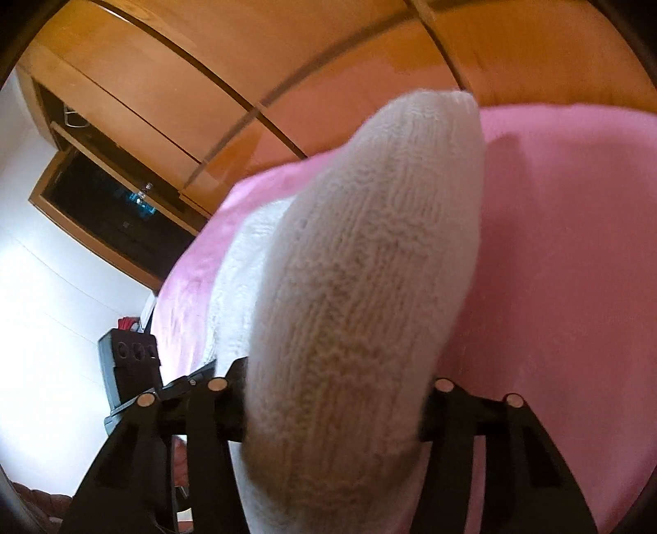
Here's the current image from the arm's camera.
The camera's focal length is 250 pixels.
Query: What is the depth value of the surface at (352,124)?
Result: By my estimate, the surface at (352,124) is 0.404 m from the camera.
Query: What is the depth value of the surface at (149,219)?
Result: By my estimate, the surface at (149,219) is 2.059 m from the camera.
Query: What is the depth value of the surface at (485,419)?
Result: By my estimate, the surface at (485,419) is 0.061 m from the camera.
